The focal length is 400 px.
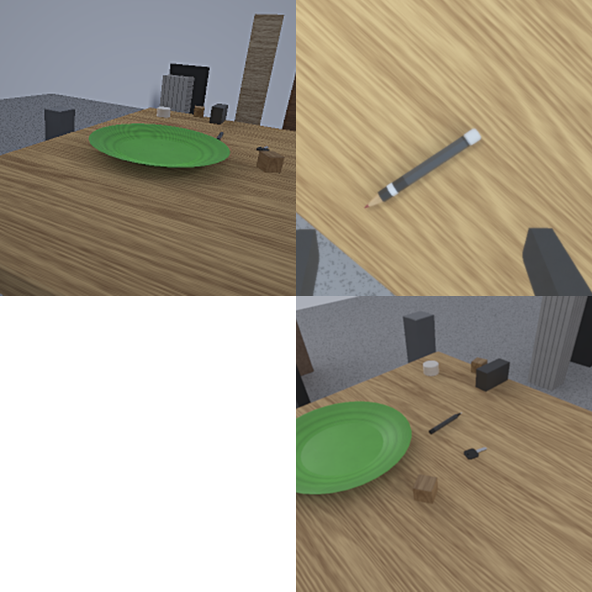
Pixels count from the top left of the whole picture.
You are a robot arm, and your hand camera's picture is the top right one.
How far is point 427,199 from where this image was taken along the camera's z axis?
0.30 m

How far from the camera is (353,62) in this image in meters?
0.27

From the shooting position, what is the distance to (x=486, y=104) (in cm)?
29.4

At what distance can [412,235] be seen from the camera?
0.30 meters

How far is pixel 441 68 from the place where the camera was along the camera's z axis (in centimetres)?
28.4

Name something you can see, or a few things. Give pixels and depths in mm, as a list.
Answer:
- pencil (425, 168): 286 mm

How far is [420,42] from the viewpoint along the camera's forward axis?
0.28 metres

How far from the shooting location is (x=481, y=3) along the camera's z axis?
28.0 centimetres

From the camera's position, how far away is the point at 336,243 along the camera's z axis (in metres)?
0.29
